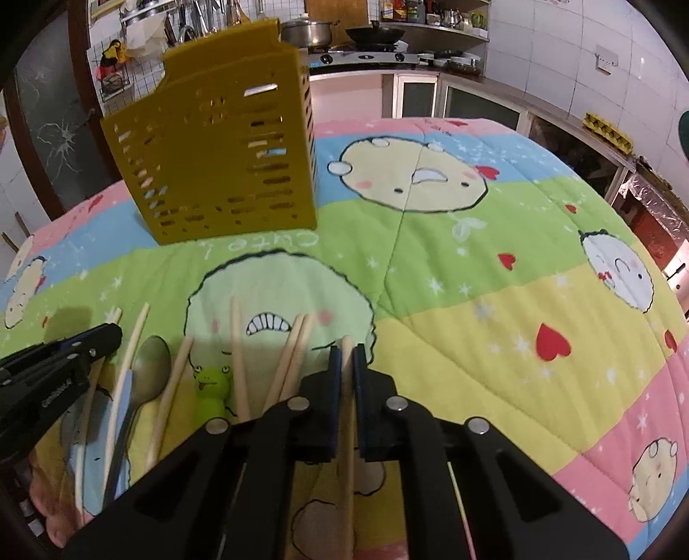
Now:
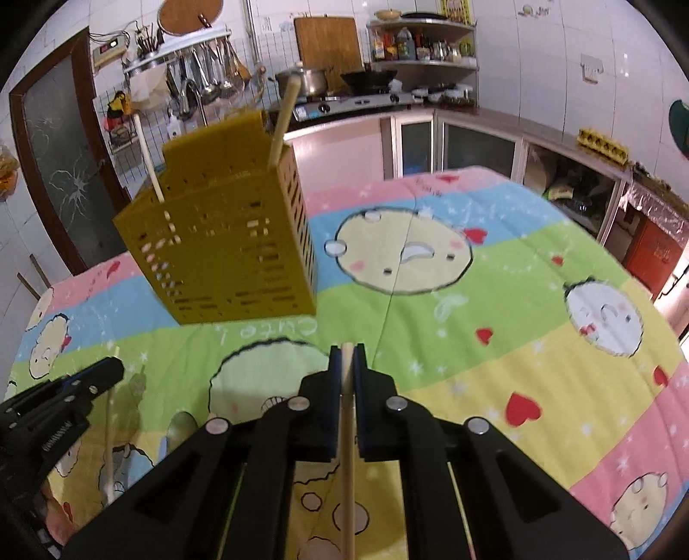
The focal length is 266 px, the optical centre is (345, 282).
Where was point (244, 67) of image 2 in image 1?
[247, 17]
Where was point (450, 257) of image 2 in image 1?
[465, 185]
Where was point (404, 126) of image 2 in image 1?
[406, 84]
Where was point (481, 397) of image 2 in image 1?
[509, 324]
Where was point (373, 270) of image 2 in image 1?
[382, 189]
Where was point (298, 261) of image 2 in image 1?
[305, 160]
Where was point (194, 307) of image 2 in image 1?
[177, 220]
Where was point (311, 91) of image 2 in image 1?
[314, 42]
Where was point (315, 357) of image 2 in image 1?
[316, 269]
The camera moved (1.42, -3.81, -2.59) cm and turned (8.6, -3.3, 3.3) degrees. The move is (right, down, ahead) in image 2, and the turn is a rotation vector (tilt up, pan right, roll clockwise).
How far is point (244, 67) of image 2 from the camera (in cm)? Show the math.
Match in image 1: (247, 17)
Lens distortion: too large to triangulate
Depth: about 99.0 cm
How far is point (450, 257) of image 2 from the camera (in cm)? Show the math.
Match in image 1: (465, 185)
Lens distortion: too large to triangulate
Depth: about 24.3 cm
